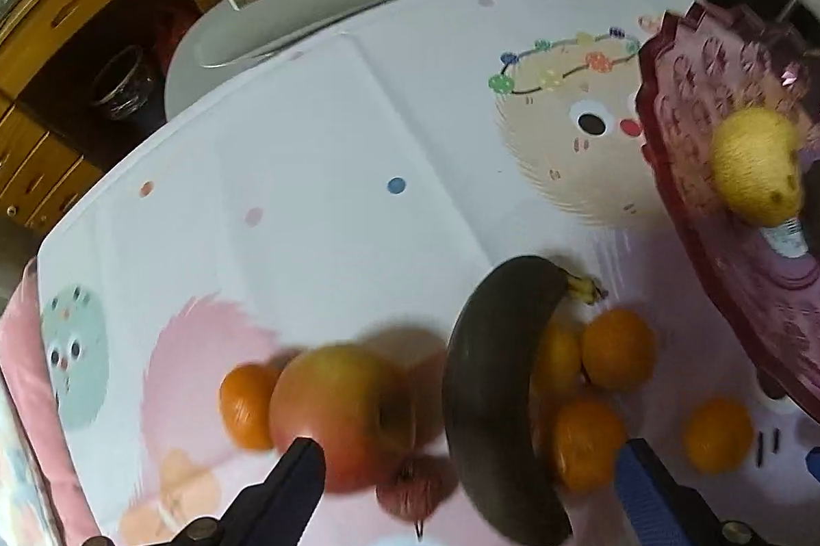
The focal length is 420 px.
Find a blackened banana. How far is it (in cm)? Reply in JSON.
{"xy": [502, 410], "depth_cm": 15.4}
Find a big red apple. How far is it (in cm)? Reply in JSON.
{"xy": [344, 410], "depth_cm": 15.6}
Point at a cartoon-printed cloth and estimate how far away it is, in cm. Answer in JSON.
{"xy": [330, 157], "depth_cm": 23.2}
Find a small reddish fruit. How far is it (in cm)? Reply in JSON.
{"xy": [416, 485], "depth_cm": 18.5}
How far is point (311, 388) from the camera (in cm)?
15.6
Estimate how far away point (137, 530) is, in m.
0.202
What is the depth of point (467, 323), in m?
0.162
